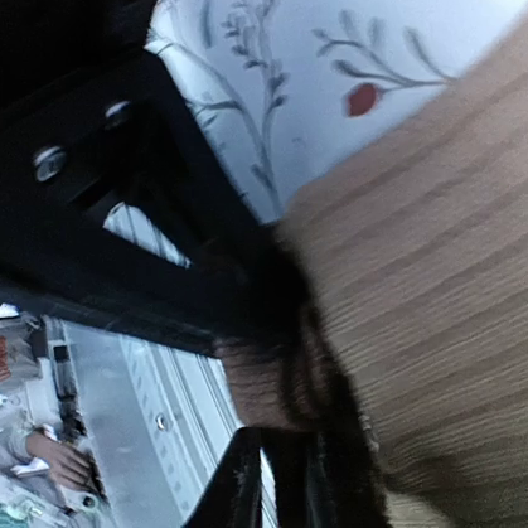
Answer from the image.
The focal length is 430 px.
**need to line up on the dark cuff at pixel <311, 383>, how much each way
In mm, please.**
right 6 millimetres and up 18 millimetres

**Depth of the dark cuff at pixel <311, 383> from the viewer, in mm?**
88 millimetres

